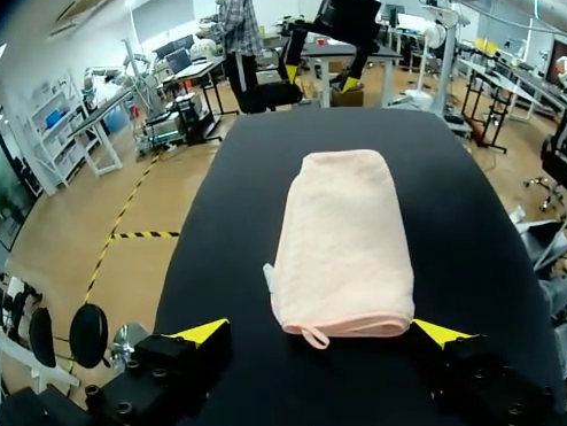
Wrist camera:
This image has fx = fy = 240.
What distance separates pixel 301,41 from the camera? 28.9 centimetres
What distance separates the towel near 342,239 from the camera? 33.2 centimetres
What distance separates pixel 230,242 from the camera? 40.7 centimetres
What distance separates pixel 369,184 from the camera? 39.2 centimetres
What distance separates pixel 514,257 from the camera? 28.7 centimetres
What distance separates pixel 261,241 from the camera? 39.8 centimetres
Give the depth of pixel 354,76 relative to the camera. 33.2 centimetres
